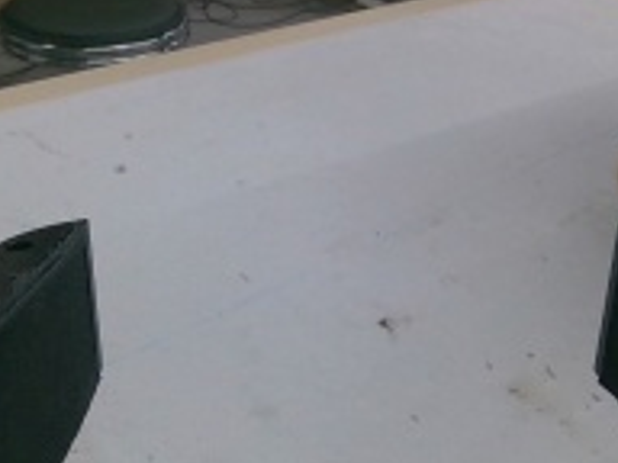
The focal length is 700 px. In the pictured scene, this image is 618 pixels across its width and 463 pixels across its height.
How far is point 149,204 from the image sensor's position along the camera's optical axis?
313mm

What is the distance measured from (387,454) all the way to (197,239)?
0.418ft

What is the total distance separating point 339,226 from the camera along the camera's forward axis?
309 millimetres

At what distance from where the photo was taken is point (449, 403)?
0.227m

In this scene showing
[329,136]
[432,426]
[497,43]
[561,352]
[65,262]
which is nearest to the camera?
[65,262]

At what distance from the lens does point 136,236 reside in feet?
0.958

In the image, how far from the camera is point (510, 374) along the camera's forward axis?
241mm

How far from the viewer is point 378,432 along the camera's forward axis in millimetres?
215

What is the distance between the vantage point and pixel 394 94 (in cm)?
43.3

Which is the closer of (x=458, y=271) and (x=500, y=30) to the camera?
(x=458, y=271)

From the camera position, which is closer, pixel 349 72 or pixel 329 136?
pixel 329 136

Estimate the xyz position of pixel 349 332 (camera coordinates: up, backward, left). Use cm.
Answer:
(-3.7, -25.2, -1.4)

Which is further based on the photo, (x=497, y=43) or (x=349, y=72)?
(x=497, y=43)

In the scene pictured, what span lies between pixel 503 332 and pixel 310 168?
5.31 inches

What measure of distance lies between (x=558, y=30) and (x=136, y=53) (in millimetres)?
748

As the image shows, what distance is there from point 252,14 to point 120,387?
97.94 inches

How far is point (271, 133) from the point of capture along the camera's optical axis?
378mm

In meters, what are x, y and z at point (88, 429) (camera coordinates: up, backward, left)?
(-0.060, -0.208, 0.067)

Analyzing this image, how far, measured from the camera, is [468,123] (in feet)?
1.330

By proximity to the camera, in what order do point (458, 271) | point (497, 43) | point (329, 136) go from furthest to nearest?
1. point (497, 43)
2. point (329, 136)
3. point (458, 271)

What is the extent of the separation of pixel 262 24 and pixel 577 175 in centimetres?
225.3

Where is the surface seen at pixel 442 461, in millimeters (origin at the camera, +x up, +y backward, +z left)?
(-69, -208, -40)

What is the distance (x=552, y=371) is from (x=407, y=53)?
306 millimetres
